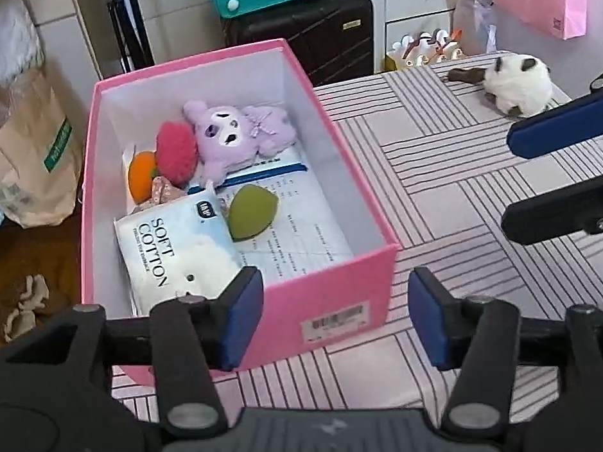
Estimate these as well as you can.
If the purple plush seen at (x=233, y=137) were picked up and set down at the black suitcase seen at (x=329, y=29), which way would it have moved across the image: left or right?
Right.
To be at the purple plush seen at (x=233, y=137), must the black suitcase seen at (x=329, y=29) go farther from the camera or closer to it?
Closer.
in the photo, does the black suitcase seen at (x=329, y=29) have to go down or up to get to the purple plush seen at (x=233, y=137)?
Down.
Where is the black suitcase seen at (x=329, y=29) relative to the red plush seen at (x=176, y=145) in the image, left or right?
Right.
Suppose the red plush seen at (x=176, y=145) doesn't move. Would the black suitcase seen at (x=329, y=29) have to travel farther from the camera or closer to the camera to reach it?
Closer.
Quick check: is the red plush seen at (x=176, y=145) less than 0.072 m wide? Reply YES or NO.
YES.
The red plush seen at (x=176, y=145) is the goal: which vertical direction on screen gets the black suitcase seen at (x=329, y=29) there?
Down.
